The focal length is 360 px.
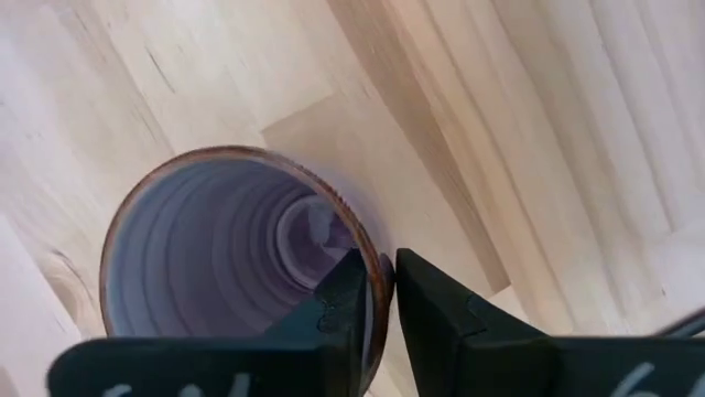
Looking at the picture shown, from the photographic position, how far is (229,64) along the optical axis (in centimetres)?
19.3

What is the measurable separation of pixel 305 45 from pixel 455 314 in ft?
0.572

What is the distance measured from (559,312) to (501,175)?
0.099 m

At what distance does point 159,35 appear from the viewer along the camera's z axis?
0.615ft

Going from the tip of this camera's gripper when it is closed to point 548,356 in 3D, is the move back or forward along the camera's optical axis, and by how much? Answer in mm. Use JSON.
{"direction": "back", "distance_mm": 71}

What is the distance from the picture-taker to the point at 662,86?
0.224 m

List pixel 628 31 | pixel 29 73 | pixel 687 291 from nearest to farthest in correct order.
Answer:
pixel 29 73, pixel 628 31, pixel 687 291

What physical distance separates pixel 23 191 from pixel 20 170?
0.011 meters

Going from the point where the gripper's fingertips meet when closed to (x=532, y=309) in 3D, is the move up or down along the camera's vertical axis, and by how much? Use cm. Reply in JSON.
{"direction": "down", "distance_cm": 5.1}

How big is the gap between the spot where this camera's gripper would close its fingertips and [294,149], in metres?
0.110

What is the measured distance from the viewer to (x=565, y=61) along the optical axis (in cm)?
21.5

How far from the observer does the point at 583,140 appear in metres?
0.221

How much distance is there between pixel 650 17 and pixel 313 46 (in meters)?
0.210

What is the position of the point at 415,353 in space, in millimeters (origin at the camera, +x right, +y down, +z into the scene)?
(16, 37, 86)

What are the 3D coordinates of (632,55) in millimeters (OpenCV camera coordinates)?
(178, -90, 220)

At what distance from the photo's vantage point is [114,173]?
7.49 inches

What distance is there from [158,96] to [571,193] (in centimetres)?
25.0

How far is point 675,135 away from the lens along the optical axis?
8.96 inches

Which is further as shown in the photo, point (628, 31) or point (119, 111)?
point (628, 31)

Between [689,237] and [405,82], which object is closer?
[405,82]

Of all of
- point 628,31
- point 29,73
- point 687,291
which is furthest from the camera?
point 687,291

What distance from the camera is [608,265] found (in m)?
0.230

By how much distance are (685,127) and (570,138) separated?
8.1cm

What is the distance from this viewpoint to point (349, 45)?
199 millimetres

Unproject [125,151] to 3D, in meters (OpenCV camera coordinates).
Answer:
(-0.120, -0.026, 0.190)

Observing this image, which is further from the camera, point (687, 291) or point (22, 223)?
point (687, 291)

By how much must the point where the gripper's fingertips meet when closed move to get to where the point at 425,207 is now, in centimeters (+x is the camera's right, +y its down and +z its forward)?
(3.6, -1.4, 10.3)
